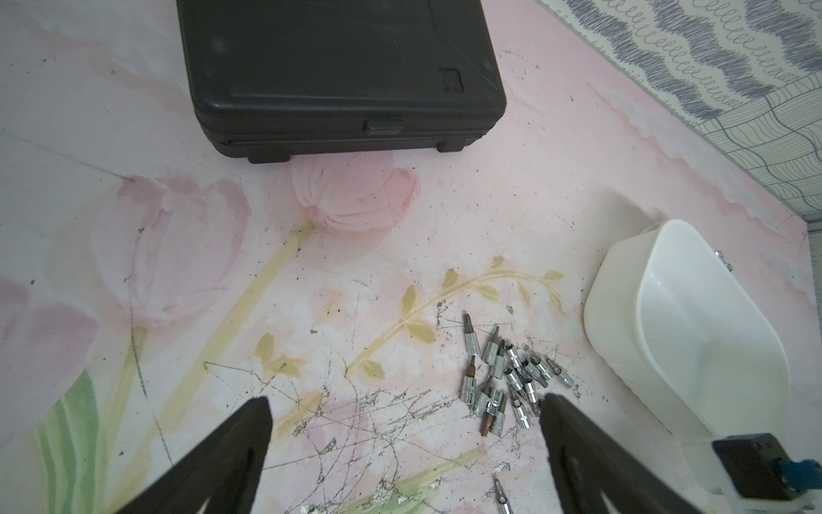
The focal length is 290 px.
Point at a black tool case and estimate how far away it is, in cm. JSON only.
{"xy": [312, 76], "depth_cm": 18.3}
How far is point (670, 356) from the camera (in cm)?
35.3
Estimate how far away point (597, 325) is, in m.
0.294
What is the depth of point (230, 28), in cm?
16.9
